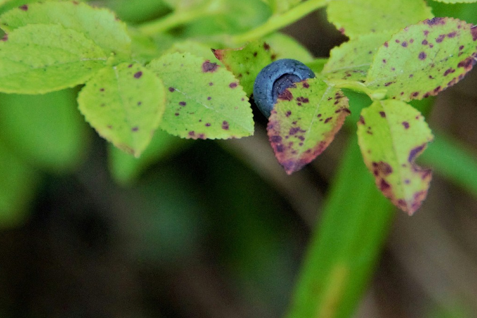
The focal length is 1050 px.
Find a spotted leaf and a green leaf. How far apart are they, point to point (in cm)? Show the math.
Spotted leaf: at (73, 20), depth ~ 12.1 cm
Green leaf: at (40, 60), depth ~ 11.5 cm
Offset across the image ~ 0.5 cm
Depth offset = 12.1 - 11.5 = 0.6 cm
Straight-line distance = sqrt(offset across the image**2 + depth offset**2) = sqrt(0.5**2 + 0.6**2) = 0.8 cm
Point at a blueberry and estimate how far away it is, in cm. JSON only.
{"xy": [277, 81], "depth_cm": 11.7}
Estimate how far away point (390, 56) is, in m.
0.11
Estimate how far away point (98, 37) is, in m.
0.12
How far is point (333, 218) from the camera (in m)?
0.17
